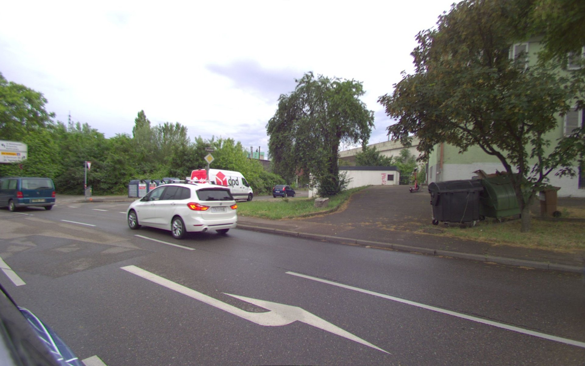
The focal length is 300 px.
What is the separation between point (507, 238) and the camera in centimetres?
780

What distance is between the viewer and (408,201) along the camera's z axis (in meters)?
14.1

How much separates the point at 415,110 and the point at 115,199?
3177 cm

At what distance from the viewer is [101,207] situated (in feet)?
69.1

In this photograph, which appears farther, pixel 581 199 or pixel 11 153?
pixel 11 153

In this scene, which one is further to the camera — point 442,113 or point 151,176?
point 151,176

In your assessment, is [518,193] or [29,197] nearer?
[518,193]

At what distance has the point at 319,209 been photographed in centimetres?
1330

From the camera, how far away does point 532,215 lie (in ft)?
27.1

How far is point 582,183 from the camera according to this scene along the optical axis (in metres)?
13.2

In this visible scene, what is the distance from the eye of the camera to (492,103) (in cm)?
871

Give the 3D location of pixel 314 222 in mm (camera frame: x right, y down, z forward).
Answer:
(1026, 1494, 11658)

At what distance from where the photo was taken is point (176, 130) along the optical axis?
42091 mm

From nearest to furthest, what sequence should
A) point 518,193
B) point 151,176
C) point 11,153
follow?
point 518,193
point 11,153
point 151,176

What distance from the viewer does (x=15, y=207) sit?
628 inches

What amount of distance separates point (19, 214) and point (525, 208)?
2169 cm

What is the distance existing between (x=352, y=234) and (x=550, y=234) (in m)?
5.06

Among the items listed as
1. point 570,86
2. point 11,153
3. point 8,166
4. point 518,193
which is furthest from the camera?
point 8,166

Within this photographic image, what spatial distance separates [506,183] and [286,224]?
713 cm

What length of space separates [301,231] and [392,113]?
14.8 ft

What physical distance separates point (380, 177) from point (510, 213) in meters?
22.6

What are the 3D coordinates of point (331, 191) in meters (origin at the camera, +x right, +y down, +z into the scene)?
(2.54, 0.52, 17.83)

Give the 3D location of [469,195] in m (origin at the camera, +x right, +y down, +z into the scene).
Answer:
(5.39, 0.38, 9.01)
